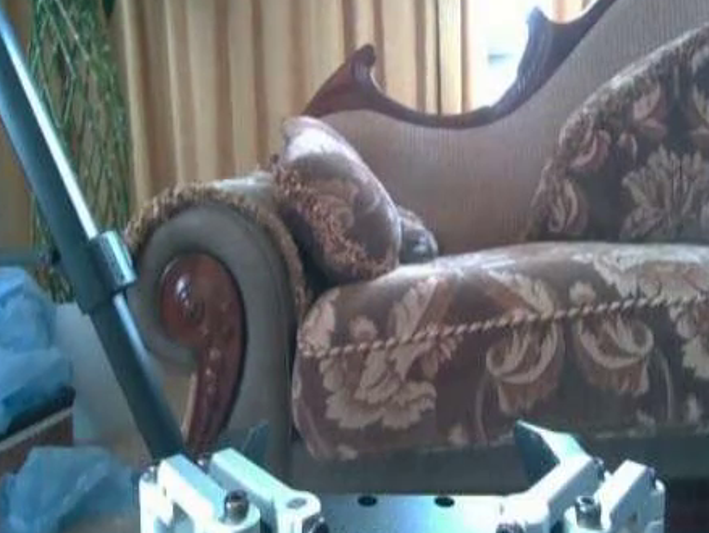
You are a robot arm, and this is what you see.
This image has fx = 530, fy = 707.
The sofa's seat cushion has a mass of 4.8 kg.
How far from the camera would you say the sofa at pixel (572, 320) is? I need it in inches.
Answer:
35.0in
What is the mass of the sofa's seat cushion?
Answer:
The sofa's seat cushion has a mass of 4.8 kg.
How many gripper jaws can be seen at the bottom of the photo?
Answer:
Two
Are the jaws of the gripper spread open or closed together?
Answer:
Spread open
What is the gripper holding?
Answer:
Nothing
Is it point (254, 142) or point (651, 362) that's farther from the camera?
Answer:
point (254, 142)
